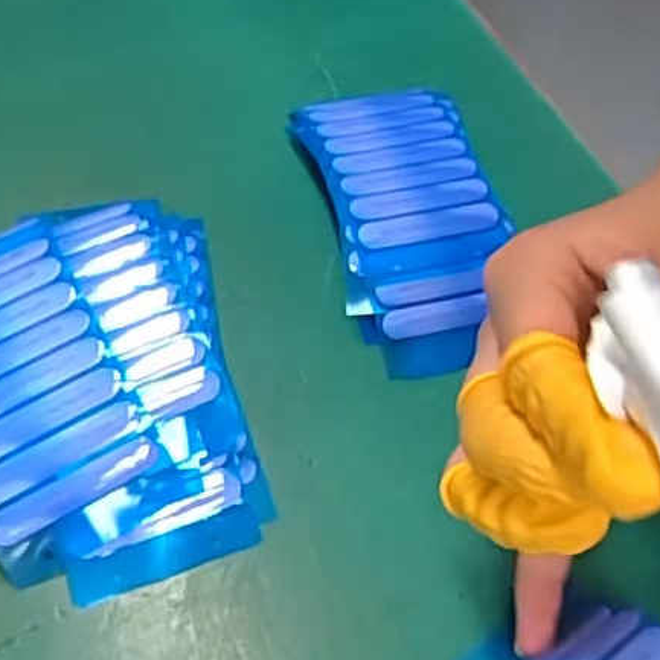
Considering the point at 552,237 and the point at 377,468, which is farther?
the point at 377,468

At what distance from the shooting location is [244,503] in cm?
28.9

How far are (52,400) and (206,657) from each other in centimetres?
8.7

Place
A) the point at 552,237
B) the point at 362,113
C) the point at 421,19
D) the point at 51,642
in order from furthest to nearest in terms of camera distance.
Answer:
the point at 421,19, the point at 362,113, the point at 51,642, the point at 552,237

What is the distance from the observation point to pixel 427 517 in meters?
0.288

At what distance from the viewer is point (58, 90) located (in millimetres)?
429

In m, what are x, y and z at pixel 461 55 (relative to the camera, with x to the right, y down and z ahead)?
(0.063, -0.132, 0.439)

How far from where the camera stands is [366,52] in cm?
44.2

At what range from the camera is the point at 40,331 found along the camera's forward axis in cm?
28.7

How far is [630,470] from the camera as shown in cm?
18.2

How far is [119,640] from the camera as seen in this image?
262 mm

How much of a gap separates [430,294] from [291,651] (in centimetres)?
12.9

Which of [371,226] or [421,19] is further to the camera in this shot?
[421,19]

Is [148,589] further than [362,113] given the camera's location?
No

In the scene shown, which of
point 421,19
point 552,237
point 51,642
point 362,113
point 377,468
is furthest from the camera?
point 421,19

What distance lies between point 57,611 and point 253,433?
7.9cm

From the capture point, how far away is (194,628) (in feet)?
0.866

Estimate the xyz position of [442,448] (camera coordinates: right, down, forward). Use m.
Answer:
(0.037, 0.039, 0.303)

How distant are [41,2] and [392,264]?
0.254m

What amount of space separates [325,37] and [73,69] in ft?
0.397

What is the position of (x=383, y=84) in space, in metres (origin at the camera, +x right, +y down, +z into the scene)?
(0.025, -0.116, 0.433)

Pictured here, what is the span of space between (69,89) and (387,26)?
0.511ft

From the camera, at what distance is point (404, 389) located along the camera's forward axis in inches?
12.53
